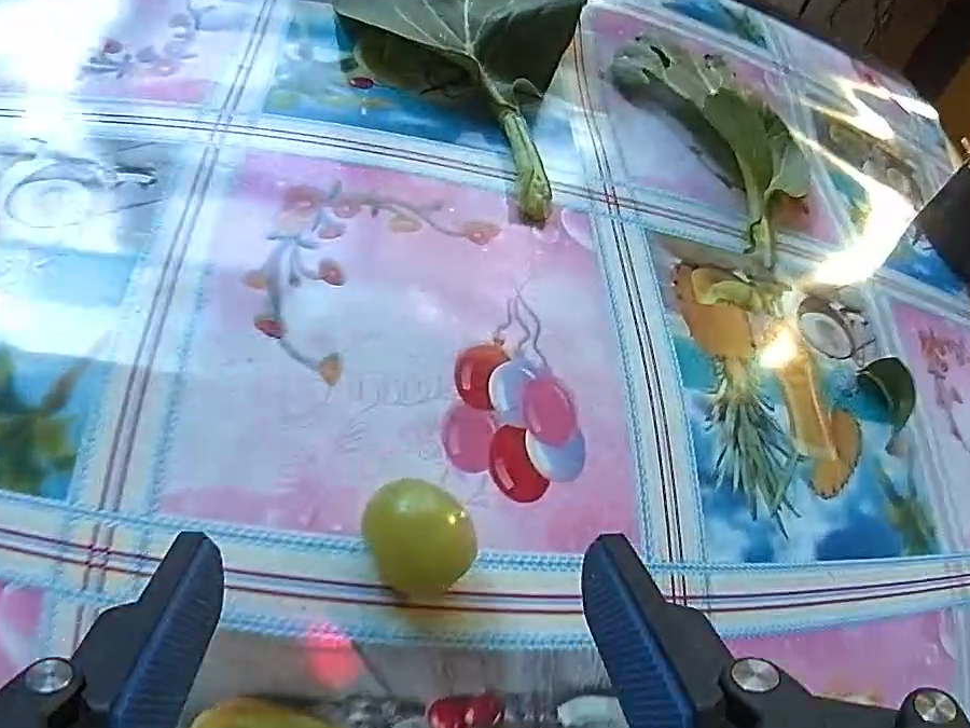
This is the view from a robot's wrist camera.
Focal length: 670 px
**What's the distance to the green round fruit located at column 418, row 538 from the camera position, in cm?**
About 13.4 centimetres from the camera.

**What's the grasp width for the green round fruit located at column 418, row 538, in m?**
Maybe 0.026 metres.

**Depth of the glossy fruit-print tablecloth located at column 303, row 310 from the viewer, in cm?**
18.0 centimetres, roughly.

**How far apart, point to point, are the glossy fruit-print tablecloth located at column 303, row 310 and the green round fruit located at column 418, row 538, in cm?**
Best guess: 7.5 centimetres.

